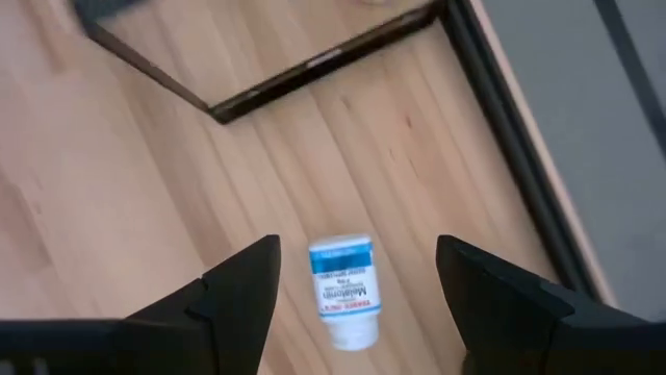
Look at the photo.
Given the blue-labelled bottle @ (341,289) and pixel (485,341), the farther one from the lens is the blue-labelled bottle @ (341,289).
Checking pixel (242,30) against pixel (142,71), the one with less depth is pixel (242,30).
In camera coordinates, pixel (620,295) has a depth of 31.5 centimetres.
Between pixel (427,194) and pixel (58,326), the one lying at greater depth is pixel (427,194).
A straight line from the blue-labelled bottle @ (341,289) to pixel (621,74) would be 32.6 centimetres long.
Taking depth into account, pixel (242,30) and pixel (485,341) are 24.1 centimetres apart.
Measured from the camera, pixel (621,74) is 31.1 centimetres away.
